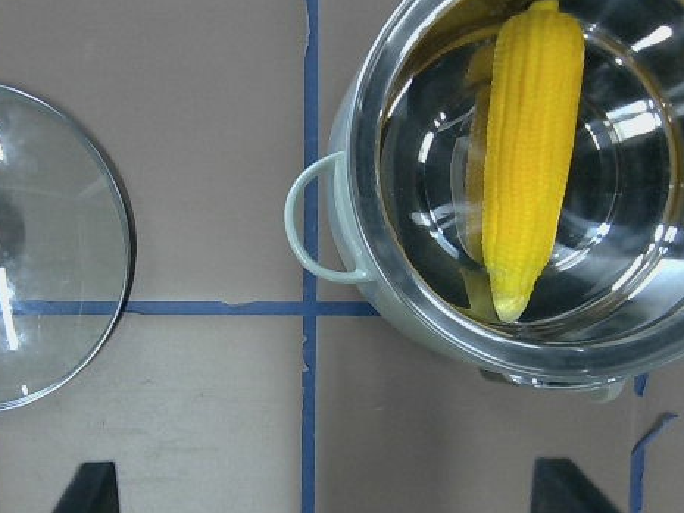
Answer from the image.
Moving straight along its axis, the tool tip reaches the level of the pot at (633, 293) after 26.1 centimeters.
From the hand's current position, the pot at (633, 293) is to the right.
